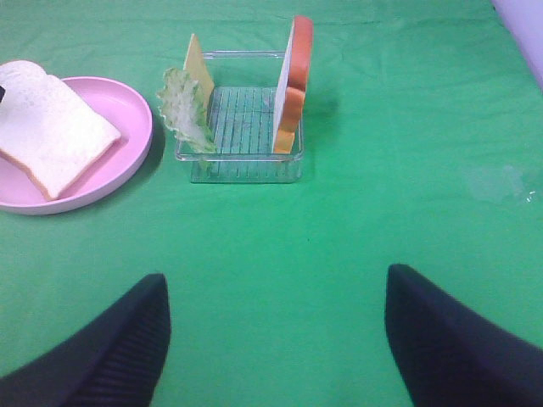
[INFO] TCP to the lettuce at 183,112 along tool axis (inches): 13.4
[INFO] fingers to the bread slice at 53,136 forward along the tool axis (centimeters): 36.9
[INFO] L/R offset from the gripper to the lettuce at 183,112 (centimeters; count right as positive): -8.4
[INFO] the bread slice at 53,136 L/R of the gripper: left
